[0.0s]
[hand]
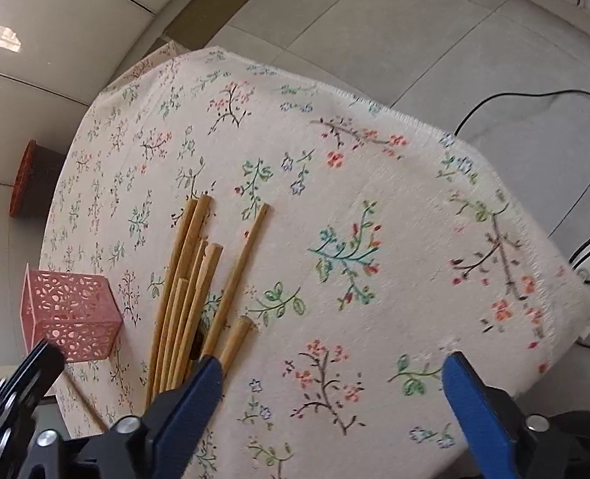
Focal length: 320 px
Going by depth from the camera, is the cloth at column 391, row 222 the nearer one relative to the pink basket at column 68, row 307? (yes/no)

yes

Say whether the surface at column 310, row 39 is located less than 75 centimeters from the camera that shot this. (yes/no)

yes

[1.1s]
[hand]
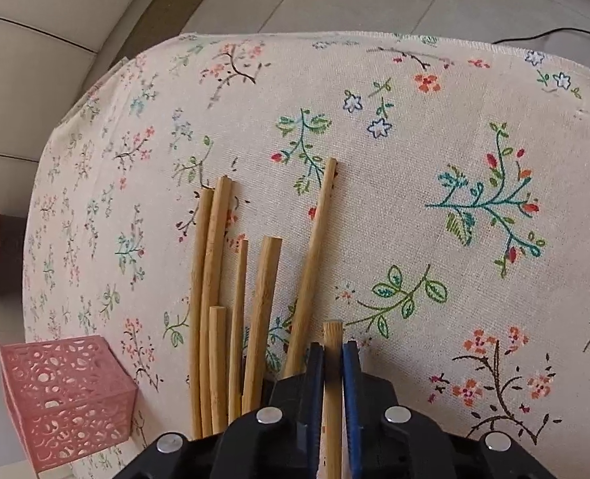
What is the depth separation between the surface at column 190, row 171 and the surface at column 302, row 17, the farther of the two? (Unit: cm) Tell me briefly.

My estimate is 30.8 centimeters.

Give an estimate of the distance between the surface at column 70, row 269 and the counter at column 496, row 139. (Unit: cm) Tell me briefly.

The distance is about 36.6 centimeters.

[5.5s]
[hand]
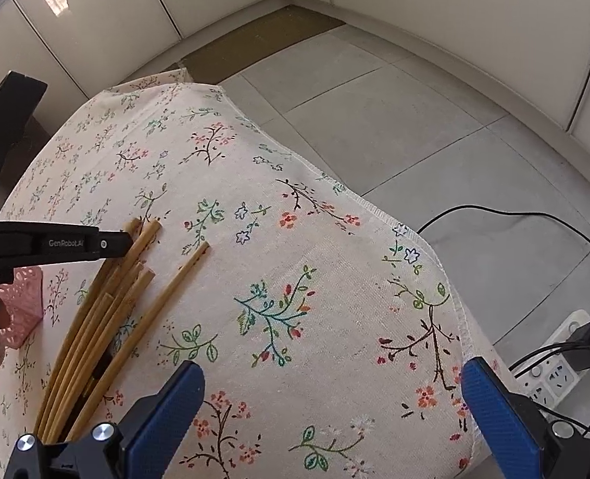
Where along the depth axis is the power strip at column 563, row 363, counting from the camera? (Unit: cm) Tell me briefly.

About 26.6 centimeters.

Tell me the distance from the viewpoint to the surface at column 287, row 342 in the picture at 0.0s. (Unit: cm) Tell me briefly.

18.4 centimeters from the camera.

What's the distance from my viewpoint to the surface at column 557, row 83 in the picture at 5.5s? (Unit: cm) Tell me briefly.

Around 31.6 centimeters.

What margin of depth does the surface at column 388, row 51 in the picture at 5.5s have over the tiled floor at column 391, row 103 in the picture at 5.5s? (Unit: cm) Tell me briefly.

About 10.8 centimeters.

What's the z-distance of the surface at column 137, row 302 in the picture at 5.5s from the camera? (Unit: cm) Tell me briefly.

I'd say 19.9 centimeters.

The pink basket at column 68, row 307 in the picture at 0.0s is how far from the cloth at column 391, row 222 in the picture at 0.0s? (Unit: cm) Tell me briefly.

29.3 centimeters or so.

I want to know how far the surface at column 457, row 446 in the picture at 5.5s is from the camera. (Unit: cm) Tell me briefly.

Roughly 10.6 centimeters from the viewpoint.

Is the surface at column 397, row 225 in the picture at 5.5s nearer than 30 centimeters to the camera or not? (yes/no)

yes

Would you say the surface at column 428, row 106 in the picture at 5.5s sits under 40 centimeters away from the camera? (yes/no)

no

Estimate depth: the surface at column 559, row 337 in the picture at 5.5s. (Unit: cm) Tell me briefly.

Looks like 28.9 centimeters.

